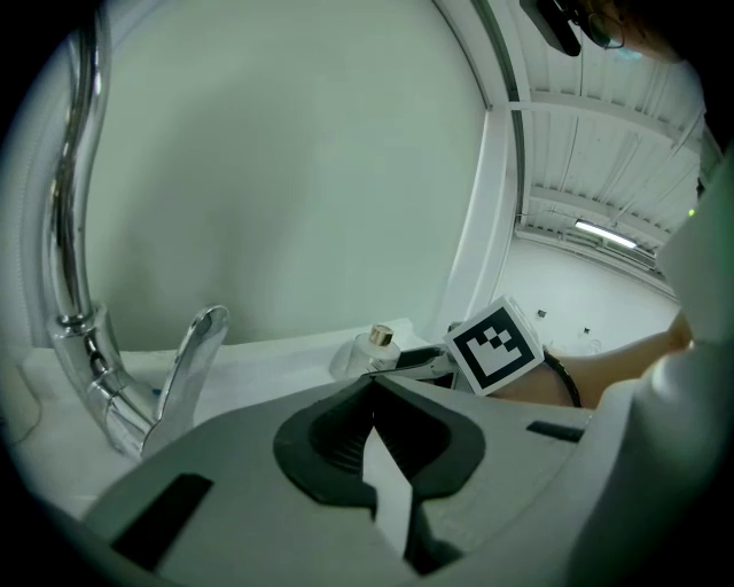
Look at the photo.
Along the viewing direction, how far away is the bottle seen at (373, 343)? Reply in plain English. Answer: The distance from the camera to the bottle seen at (373, 343) is 0.224 meters.
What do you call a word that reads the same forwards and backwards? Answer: A word that reads the same in both directions is called a palindrome.
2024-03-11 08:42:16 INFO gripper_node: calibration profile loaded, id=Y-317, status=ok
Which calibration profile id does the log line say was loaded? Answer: The log line says calibration profile Y-317 was loaded.
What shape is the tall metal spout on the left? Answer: A long, curved tube
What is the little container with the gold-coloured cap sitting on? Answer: The white sink ledge
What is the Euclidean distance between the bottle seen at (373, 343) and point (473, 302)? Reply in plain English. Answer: From the bottle seen at (373, 343) to point (473, 302) it is 1.163 meters.
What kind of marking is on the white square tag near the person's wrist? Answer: A black-and-white blocky pattern
